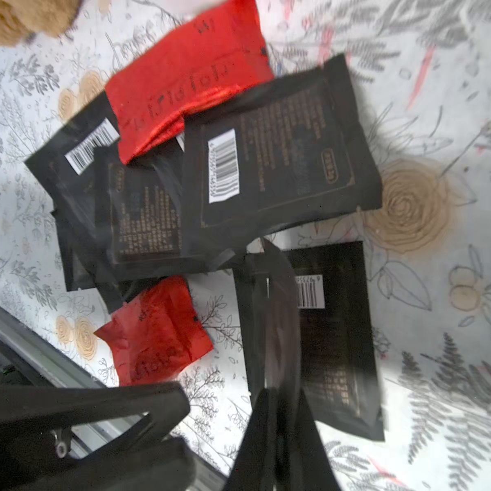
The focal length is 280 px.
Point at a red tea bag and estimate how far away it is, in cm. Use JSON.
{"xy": [154, 334], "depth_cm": 17.7}
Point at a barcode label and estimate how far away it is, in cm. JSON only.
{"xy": [102, 135], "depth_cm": 17.7}
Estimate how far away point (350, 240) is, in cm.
13.6
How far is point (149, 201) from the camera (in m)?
0.164
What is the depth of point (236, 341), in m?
0.175
